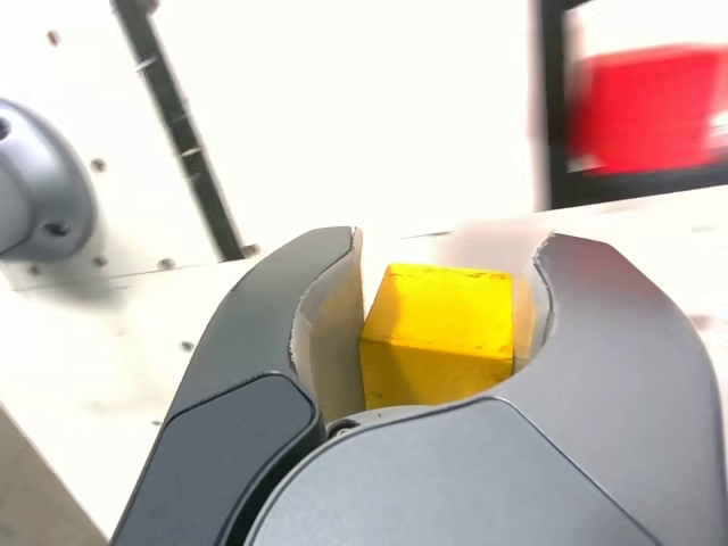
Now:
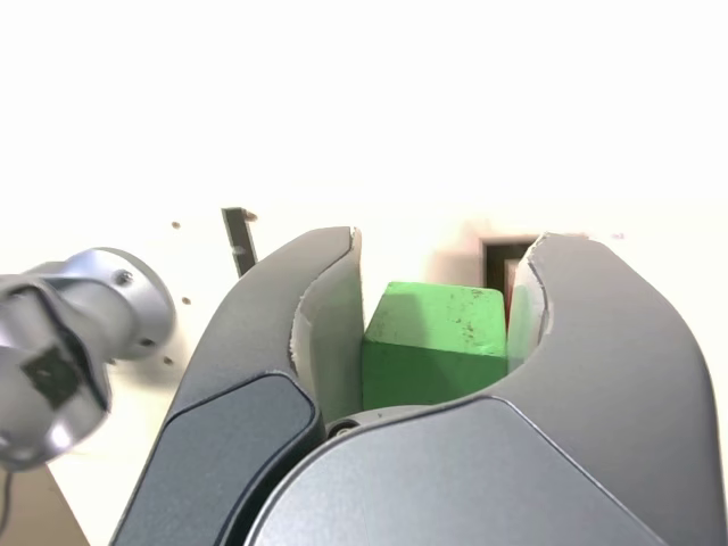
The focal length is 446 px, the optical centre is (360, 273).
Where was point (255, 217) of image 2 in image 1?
[156, 6]
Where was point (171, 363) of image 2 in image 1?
[99, 265]
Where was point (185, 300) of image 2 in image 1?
[98, 164]
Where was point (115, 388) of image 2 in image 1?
[46, 309]
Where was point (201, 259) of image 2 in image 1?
[102, 93]
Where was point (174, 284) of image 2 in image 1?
[77, 141]
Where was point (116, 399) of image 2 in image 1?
[51, 325]
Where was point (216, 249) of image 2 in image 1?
[118, 71]
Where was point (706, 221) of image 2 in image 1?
out of view
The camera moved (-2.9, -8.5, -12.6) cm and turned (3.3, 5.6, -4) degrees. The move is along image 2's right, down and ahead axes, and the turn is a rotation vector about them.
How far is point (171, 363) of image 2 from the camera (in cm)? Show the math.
In image 1: (99, 265)
Lens distortion: small
Corrected for the turn = (99, 265) rotated by (-3.3, -5.6, 4) degrees = (37, 270)
Disparity in x = 37 - 171 = -134 px
Pixels from centre = 37 - 360 = -323 px
Depth = (focal length * move right - pixels from centre * move ahead) / disparity = (446 * (-2.9) - (-323) * (-12.6)) / (-134) = (-1293.4 - 4069.8) / (-134) = -5363.2 / (-134) = 40.0 cm
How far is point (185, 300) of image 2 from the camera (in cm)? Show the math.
In image 1: (98, 164)
Lens distortion: small
Corrected for the turn = (98, 164) rotated by (-3.3, -5.6, 4) degrees = (48, 164)
Disparity in x = 48 - 185 = -137 px
Pixels from centre = 48 - 360 = -312 px
Depth = (focal length * move right - pixels from centre * move ahead) / disparity = (446 * (-2.9) - (-312) * (-12.6)) / (-137) = (-1293.4 - 3931.2) / (-137) = -5224.6 / (-137) = 38.1 cm
